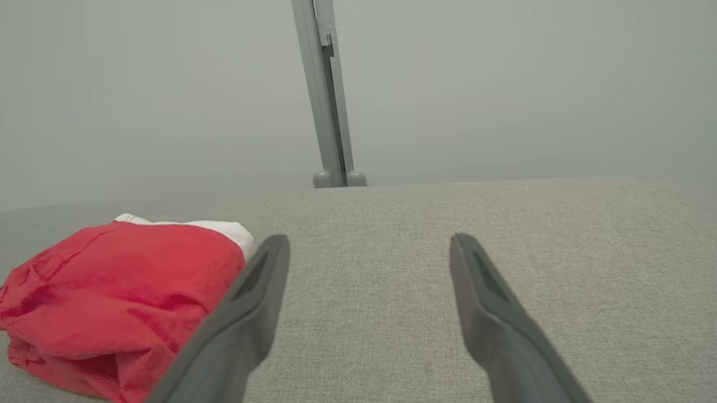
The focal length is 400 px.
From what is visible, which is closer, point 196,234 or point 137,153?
point 196,234

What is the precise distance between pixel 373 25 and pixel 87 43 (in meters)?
0.553

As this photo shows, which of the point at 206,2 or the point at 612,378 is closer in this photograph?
the point at 612,378

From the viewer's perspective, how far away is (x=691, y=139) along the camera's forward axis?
0.703 m

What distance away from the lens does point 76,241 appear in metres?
0.323

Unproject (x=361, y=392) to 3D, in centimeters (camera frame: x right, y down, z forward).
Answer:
(0.1, 12.0, 24.7)

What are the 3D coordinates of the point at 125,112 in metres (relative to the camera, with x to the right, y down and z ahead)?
(-0.485, -0.185, 0.828)

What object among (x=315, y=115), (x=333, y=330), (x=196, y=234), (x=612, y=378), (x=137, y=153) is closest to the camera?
(x=612, y=378)

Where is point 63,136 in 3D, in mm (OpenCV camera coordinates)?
(-655, -143, 874)

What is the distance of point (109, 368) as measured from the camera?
0.249 m

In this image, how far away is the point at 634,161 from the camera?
29.11 inches

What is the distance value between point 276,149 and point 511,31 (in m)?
0.494

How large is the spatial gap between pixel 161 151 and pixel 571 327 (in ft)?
2.790

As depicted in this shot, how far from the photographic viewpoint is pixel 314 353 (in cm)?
27.4

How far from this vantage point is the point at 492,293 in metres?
0.086

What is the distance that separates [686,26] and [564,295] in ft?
1.960

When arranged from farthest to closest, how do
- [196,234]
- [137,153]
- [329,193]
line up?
[137,153]
[329,193]
[196,234]

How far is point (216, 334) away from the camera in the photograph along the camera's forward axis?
0.242ft

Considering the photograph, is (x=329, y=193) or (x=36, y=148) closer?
(x=329, y=193)

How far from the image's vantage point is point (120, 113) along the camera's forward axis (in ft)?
2.719

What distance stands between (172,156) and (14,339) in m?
0.648

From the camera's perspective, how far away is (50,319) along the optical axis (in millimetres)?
244

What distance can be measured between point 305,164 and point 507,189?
48.7cm
